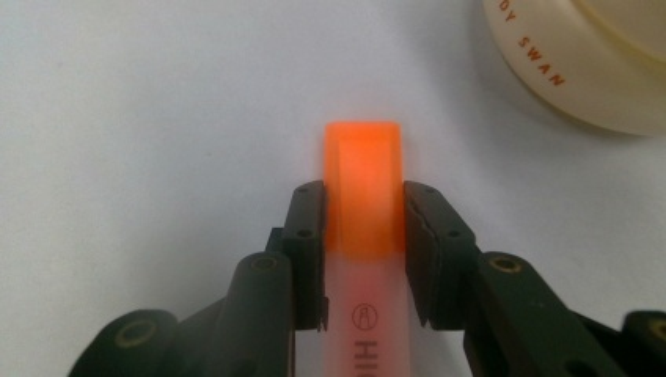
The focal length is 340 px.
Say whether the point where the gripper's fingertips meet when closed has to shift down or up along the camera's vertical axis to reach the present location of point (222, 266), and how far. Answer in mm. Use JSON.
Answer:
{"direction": "down", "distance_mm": 19}

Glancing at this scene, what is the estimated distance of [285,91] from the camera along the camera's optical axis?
120 millimetres

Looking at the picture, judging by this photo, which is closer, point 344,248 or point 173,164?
point 344,248

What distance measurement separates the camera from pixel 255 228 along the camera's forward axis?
11.3 centimetres

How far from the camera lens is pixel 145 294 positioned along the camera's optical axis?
4.33 inches

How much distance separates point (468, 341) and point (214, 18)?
0.130 m

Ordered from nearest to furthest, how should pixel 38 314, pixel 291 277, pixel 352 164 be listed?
pixel 291 277 → pixel 352 164 → pixel 38 314

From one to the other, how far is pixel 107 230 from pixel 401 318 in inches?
3.88

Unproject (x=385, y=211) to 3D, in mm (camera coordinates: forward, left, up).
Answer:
(82, -13, -6)

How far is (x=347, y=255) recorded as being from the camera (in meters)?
0.081

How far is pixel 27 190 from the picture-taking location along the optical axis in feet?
0.380

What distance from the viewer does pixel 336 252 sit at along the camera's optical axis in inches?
3.23

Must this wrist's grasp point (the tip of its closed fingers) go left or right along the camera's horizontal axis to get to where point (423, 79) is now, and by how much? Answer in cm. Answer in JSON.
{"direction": "right", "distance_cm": 2.3}

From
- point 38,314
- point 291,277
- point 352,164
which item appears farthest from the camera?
point 38,314

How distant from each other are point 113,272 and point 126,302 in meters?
0.011

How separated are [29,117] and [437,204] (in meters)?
0.141

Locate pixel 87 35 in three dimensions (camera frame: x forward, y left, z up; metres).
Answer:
(0.124, 0.090, 0.056)

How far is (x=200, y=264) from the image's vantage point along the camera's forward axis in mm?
111

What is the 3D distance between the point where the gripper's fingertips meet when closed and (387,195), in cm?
3.0

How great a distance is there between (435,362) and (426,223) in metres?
0.057

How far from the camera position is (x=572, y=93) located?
0.099 metres

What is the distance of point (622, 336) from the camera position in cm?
5.4

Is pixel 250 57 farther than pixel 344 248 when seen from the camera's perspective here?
Yes

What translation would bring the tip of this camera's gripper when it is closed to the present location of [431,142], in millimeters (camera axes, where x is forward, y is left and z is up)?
(4, -25, 22)

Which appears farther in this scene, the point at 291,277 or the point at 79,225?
the point at 79,225

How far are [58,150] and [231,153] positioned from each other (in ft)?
0.199

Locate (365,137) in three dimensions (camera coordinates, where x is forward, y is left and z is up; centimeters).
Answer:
(8.6, -0.8, 1.3)
